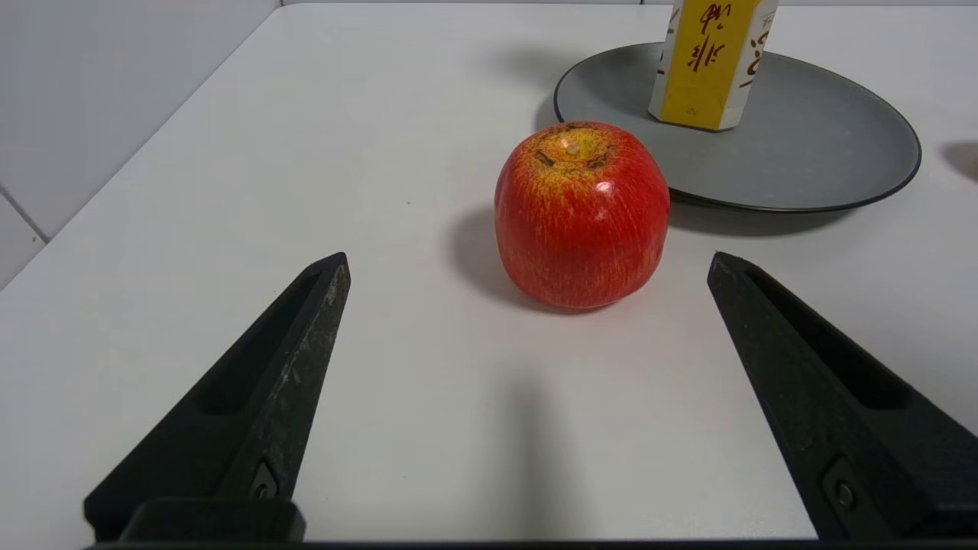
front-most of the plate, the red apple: the red apple
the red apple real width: 7.2 centimetres
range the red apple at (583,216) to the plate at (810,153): 21.7 centimetres
